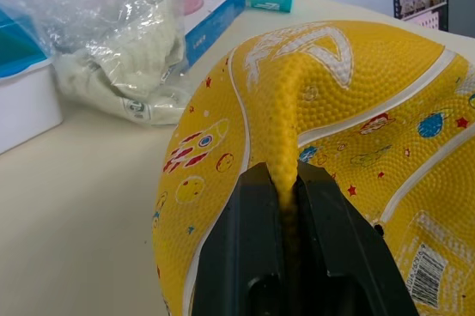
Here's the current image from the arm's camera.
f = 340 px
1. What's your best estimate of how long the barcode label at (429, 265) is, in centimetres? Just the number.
2
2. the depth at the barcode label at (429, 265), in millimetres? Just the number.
145
